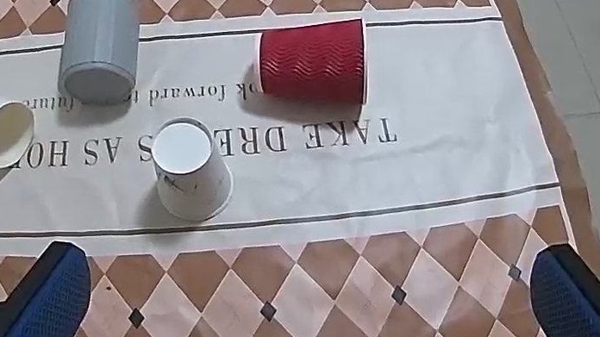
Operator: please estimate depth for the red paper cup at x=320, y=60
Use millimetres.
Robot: ~507 mm.
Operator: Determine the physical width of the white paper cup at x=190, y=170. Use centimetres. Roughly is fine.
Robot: ~6 cm.
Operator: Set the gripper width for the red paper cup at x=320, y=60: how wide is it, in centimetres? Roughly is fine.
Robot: ~10 cm.
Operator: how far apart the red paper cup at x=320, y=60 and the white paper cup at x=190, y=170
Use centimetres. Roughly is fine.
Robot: ~17 cm.
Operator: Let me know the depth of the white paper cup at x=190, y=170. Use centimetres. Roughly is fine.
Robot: ~42 cm.
